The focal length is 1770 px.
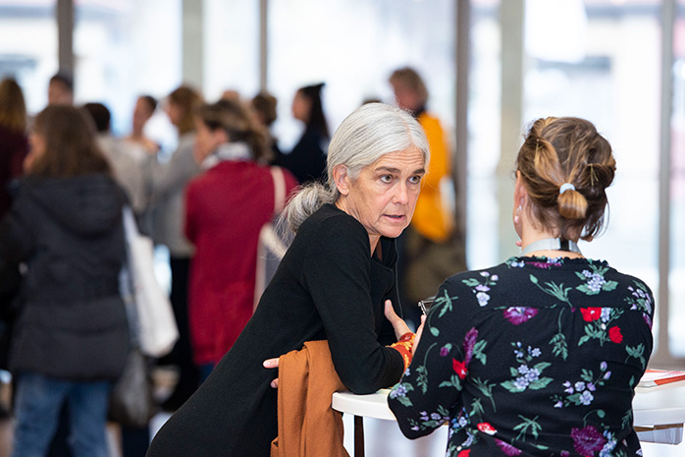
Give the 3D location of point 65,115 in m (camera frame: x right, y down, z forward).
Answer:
(-1.00, -0.41, 6.38)

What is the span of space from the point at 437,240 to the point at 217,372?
6.51 m

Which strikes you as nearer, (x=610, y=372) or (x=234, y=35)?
(x=610, y=372)

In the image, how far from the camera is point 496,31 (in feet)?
40.5

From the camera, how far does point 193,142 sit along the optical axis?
9.34m

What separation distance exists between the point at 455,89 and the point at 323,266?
9.18m

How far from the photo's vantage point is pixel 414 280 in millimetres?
10102

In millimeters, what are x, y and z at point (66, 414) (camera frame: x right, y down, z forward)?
(-1186, 796, 7594)

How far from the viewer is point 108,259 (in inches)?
251

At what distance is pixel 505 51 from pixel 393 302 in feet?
27.7

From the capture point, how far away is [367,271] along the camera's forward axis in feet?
11.6

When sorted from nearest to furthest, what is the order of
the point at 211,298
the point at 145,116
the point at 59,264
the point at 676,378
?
1. the point at 676,378
2. the point at 59,264
3. the point at 211,298
4. the point at 145,116

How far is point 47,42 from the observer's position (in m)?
12.3

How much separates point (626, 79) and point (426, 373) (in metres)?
9.40

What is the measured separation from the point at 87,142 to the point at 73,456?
5.29 feet

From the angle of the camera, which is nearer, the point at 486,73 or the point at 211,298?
the point at 211,298

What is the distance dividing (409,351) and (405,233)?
6.33m

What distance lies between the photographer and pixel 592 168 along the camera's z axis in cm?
303

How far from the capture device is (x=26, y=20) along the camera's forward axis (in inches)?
482

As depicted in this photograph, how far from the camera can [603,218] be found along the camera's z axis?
3.15 meters

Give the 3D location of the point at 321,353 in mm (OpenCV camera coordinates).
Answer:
(-42, 248, 3516)

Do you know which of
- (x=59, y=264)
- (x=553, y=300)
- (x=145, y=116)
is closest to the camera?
(x=553, y=300)

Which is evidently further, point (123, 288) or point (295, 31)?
point (295, 31)
